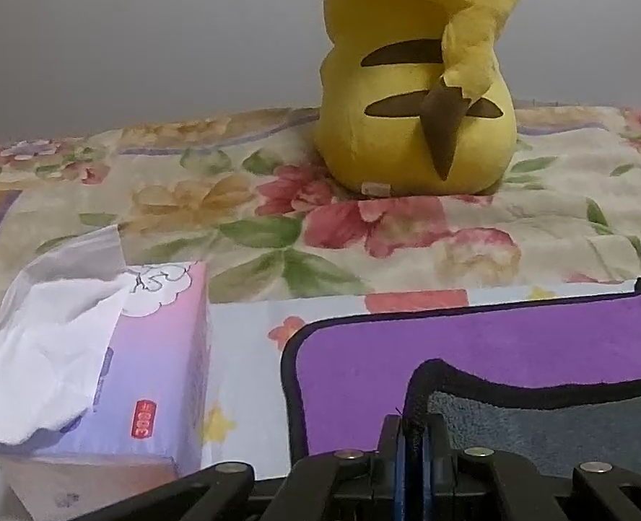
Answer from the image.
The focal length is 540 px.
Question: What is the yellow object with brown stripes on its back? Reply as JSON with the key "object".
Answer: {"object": "plush toy"}

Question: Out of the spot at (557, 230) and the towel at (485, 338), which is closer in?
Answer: the towel

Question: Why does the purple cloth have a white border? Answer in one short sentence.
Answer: The purple cloth's border is black, not white.

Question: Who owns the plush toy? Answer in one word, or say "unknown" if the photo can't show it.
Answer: Unknown

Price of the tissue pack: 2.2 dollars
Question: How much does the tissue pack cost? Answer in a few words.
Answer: 2.2 dollars

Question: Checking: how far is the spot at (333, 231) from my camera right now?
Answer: 20.6 inches

